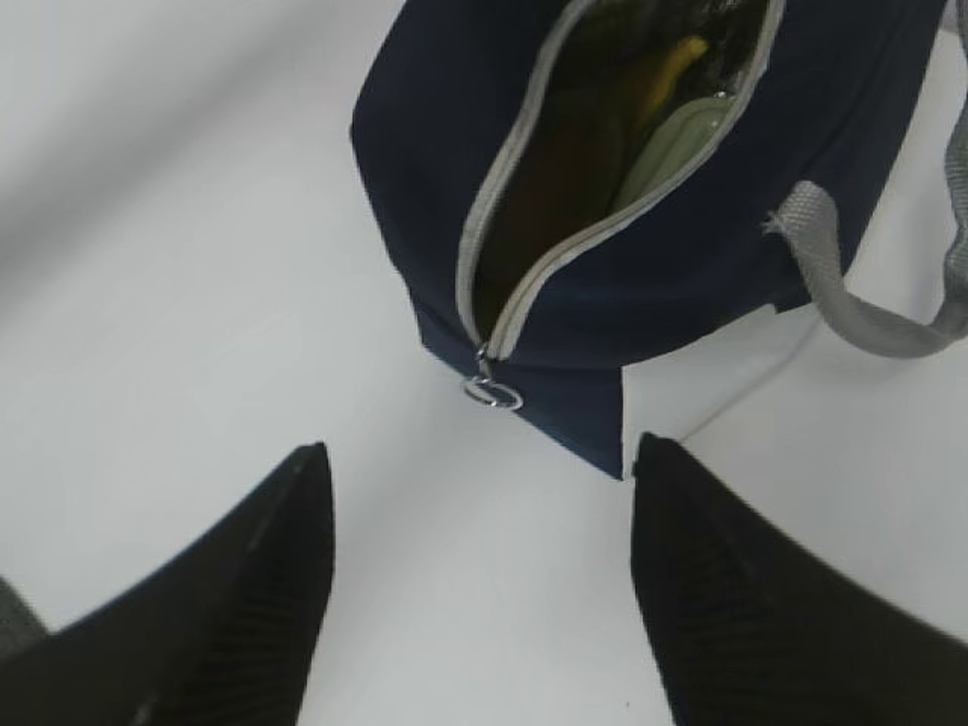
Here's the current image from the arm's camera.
[request] how much do we shift the wrist sideways to center the fingers on the grey strap at (805, 220)
Tell me briefly.
[reply] Best guess: 95 millimeters to the right.
[request] how far ahead along the gripper direction is the grey strap at (805, 220)
Tell me briefly.
[reply] The grey strap at (805, 220) is 106 millimeters ahead.
